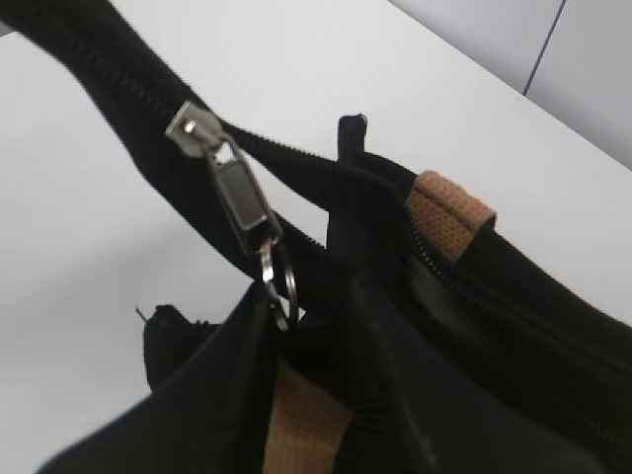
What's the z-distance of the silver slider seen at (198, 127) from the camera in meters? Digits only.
0.094

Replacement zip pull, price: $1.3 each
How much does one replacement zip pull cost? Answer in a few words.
$1.3 each

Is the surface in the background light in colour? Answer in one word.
Yes

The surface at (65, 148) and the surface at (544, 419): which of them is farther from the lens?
surface at (65, 148)

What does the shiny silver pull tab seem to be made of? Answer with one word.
Metal

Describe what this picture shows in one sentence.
A close-up of a black fabric item with a silver zip pull and brown patches, lying in front of a pale grey surface, with blurry dark shapes at the bottom edge.

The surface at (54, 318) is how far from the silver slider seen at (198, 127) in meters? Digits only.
0.283

